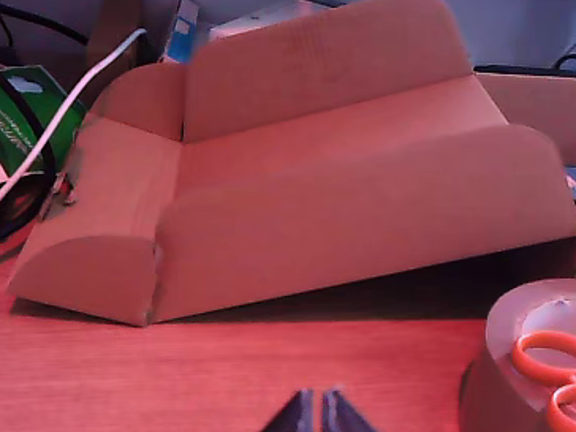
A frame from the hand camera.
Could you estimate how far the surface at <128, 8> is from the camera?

Roughly 58.1 centimetres from the viewpoint.

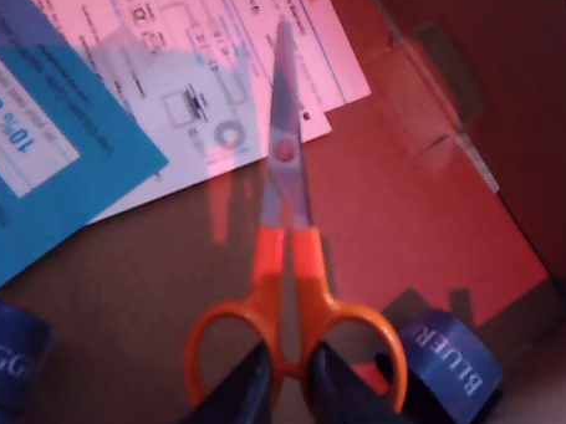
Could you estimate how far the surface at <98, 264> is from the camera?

Roughly 16.6 centimetres from the viewpoint.

